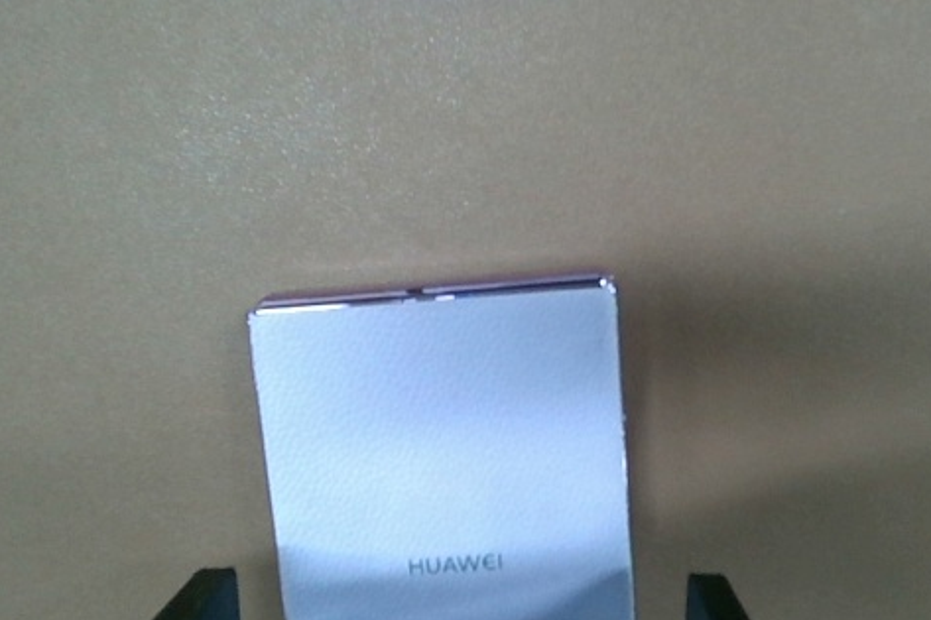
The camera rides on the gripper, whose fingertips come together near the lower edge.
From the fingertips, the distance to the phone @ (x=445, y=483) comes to 3 cm.
